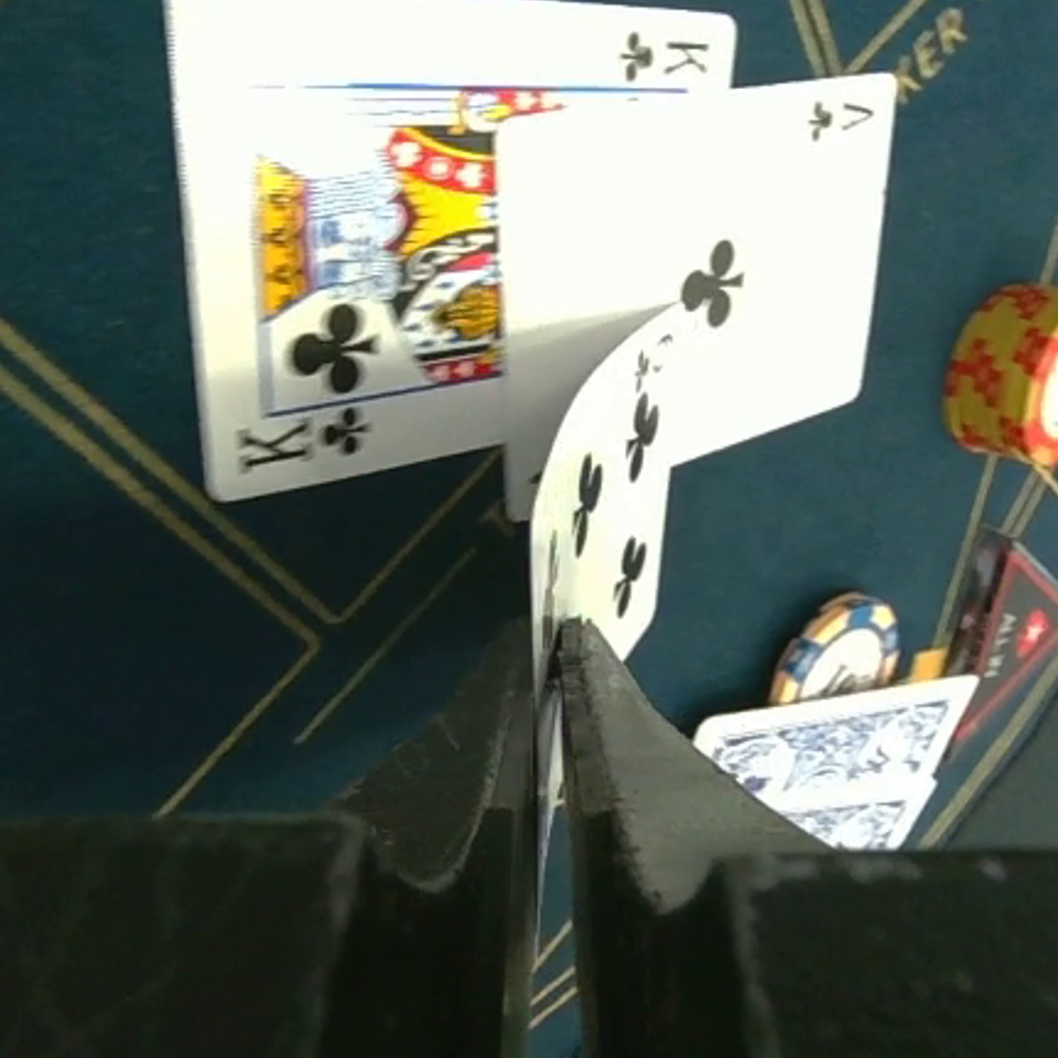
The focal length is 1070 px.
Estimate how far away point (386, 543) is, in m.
0.161
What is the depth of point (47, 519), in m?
0.128
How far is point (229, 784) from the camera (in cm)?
15.9
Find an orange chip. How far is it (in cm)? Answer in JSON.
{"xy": [1039, 369], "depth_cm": 22.5}
